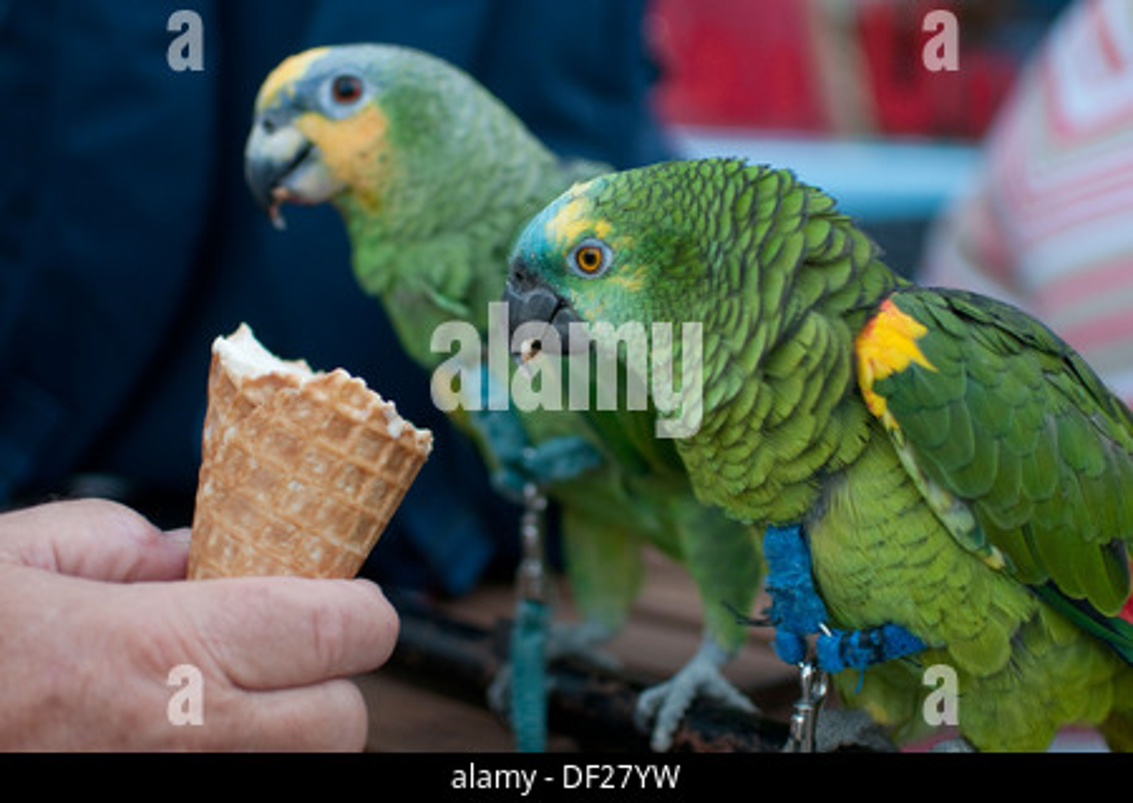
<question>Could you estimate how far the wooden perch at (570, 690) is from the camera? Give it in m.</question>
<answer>0.494 m.</answer>
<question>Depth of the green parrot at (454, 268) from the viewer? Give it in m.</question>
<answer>0.488 m.</answer>
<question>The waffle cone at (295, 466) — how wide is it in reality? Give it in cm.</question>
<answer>4.7 cm.</answer>
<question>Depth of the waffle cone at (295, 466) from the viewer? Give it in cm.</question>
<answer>38.4 cm.</answer>
